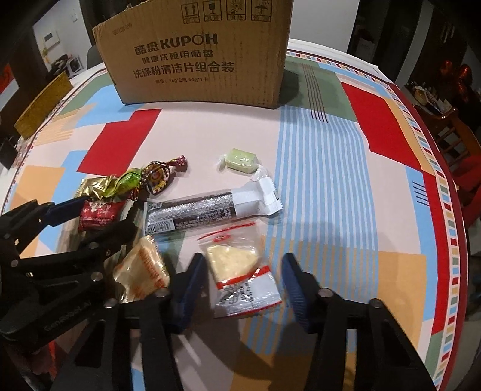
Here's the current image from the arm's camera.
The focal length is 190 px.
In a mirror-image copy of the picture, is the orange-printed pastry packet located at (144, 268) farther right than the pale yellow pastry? Yes.
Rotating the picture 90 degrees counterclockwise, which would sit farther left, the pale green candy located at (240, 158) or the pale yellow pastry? The pale green candy.
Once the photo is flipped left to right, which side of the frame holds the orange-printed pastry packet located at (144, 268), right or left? Right.
